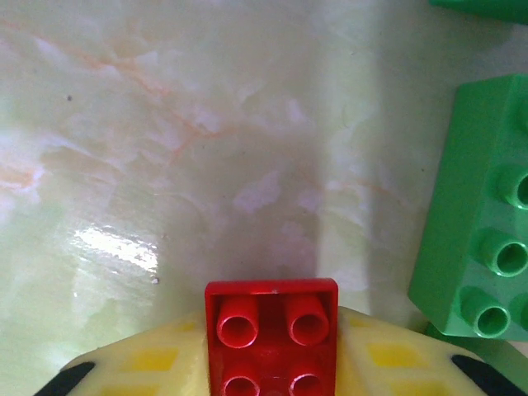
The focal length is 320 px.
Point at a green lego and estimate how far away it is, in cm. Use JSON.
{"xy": [468, 288], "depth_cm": 7.7}
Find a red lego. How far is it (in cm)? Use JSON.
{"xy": [272, 329], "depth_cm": 8.0}
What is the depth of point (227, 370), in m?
0.08
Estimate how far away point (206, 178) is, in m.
0.09
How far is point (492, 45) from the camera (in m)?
0.08
